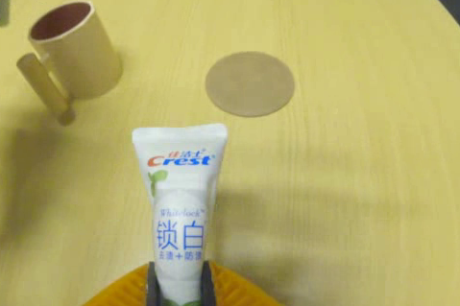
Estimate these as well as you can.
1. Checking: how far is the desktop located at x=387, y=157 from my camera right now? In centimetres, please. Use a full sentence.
Relative to the camera, the desktop located at x=387, y=157 sits at a depth of 22.9 cm.
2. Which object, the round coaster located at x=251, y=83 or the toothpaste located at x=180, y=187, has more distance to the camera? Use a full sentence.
From the camera's viewpoint, the farther of the round coaster located at x=251, y=83 and the toothpaste located at x=180, y=187 is the round coaster.
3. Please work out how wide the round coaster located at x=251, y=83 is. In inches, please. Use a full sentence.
The round coaster located at x=251, y=83 has a width of 3.6 in.
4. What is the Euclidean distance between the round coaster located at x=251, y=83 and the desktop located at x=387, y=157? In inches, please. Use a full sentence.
In the real scene, the round coaster located at x=251, y=83 and the desktop located at x=387, y=157 are separated by 6.1 in, point to point.
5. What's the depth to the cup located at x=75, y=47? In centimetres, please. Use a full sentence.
The depth of the cup located at x=75, y=47 is 26.2 cm.
